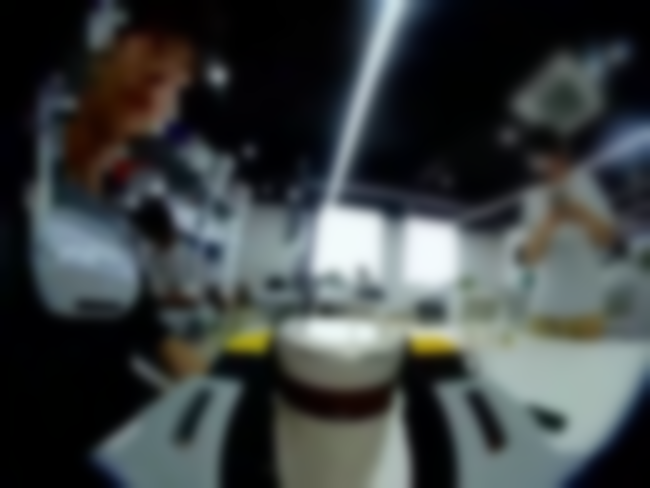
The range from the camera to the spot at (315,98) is 7.1 ft.
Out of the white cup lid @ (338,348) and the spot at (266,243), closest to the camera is the white cup lid @ (338,348).
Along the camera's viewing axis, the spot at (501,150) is 7.6 ft out.
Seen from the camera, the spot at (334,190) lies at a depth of 12.7 ft.
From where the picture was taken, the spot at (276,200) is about 15.4 ft away.
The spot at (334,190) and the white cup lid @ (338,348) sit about 12.8 ft from each other.
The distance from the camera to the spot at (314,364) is 0.2 ft.
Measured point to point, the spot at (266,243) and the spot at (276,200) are 3.4 ft apart.
